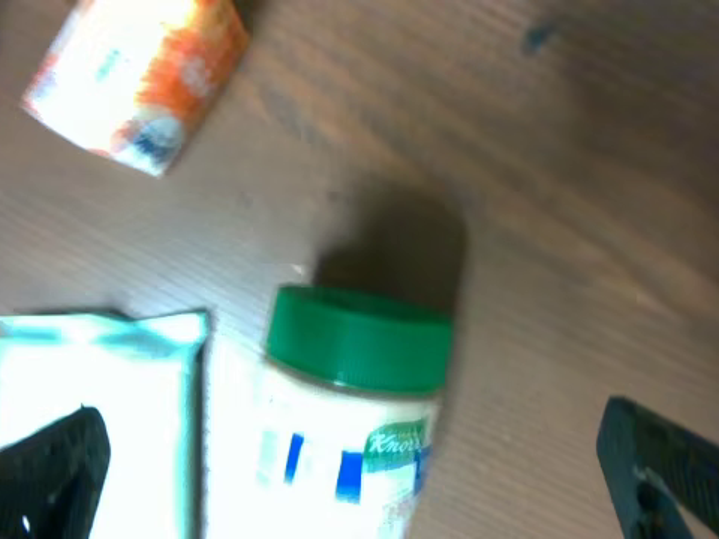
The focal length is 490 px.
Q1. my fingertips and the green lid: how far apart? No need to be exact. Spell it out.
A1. six centimetres

